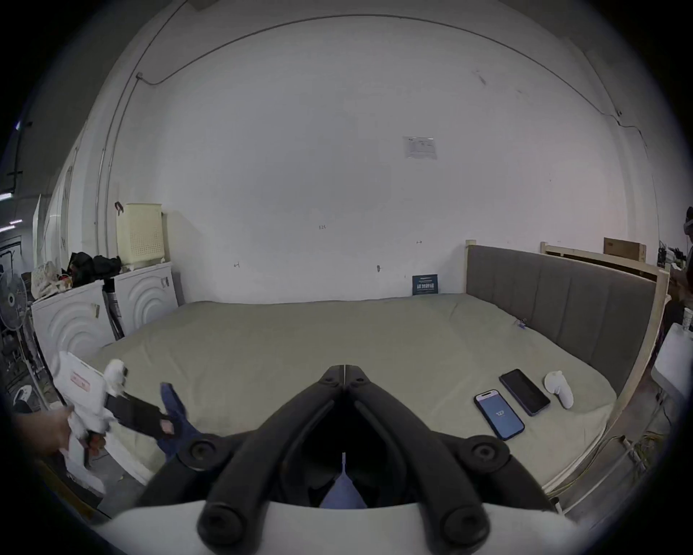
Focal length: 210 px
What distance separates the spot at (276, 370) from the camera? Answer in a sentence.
It's 0.57 metres away.
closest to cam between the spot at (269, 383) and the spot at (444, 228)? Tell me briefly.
Closer: the spot at (269, 383)
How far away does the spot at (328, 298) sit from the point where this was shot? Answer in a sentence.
I'd estimate 1.34 metres.
